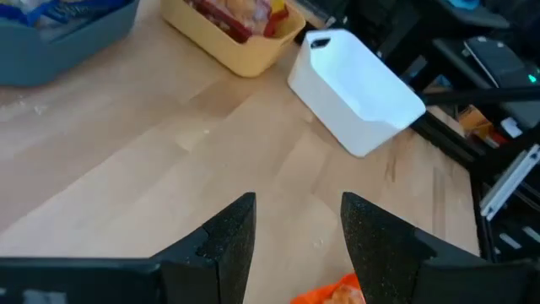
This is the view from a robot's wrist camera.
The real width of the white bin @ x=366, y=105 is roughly 19.1 cm.
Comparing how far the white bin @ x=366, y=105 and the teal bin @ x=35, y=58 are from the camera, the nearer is the teal bin.
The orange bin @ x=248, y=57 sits 39.2 cm from the camera.
